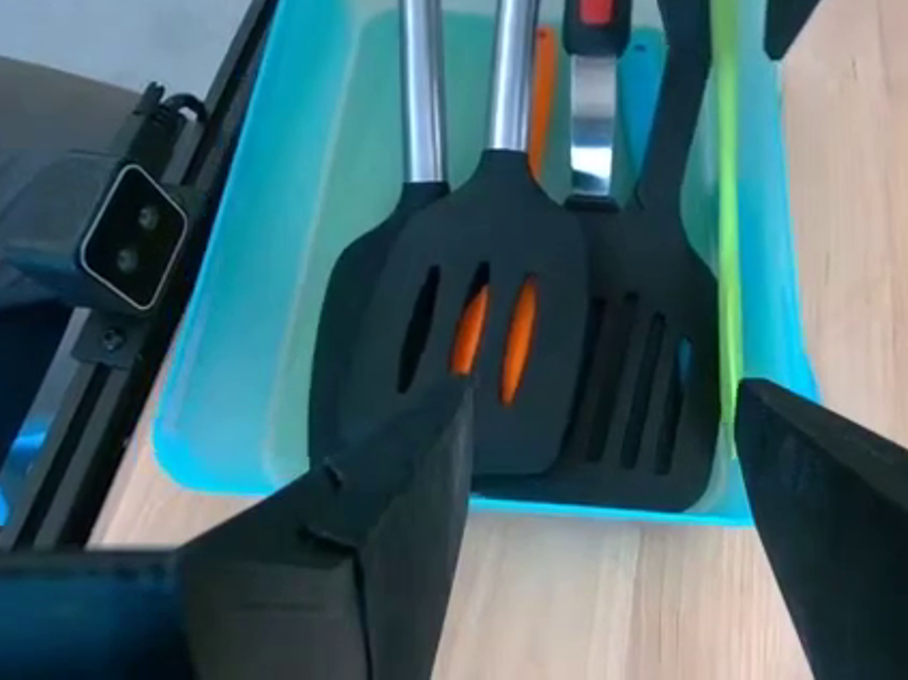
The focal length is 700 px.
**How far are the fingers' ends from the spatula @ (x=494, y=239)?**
0.161 m.

